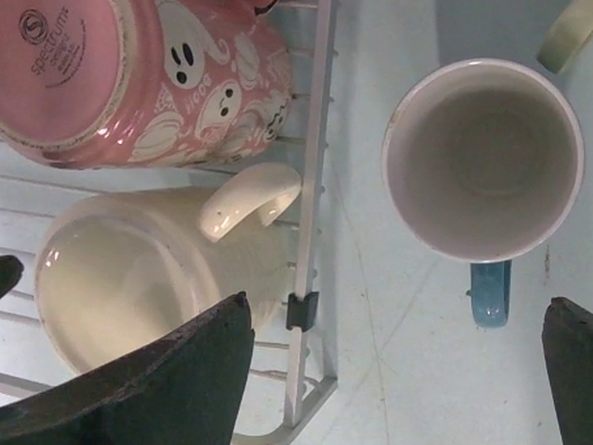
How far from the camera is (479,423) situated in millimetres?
342

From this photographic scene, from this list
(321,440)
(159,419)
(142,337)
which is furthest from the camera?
(321,440)

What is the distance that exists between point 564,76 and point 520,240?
0.124 meters

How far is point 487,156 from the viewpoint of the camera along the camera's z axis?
0.304 meters

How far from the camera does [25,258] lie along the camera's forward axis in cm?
46.7

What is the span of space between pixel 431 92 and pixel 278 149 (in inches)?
5.92

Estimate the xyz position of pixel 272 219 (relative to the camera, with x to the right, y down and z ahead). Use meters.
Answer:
(-0.011, -0.001, 0.300)

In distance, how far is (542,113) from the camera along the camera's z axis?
0.249 metres

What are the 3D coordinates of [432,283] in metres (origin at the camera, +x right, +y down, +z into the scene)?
(0.084, 0.038, 0.340)

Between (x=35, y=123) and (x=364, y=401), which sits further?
(x=364, y=401)

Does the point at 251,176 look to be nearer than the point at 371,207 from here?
Yes

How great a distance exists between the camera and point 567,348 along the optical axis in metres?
0.118

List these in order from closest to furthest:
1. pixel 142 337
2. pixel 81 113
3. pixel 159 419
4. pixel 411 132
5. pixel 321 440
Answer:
1. pixel 159 419
2. pixel 81 113
3. pixel 411 132
4. pixel 142 337
5. pixel 321 440

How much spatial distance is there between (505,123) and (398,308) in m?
0.132

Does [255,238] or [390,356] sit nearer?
[255,238]

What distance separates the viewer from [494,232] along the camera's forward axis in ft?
0.808

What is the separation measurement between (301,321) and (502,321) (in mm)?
107

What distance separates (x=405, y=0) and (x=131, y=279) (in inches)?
8.26

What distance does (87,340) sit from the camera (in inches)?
11.19

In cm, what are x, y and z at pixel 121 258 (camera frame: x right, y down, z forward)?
(-7.5, 1.6, 26.6)

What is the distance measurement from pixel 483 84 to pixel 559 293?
14.5cm

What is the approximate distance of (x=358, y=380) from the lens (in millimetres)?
372

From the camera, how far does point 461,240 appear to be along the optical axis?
23.9cm
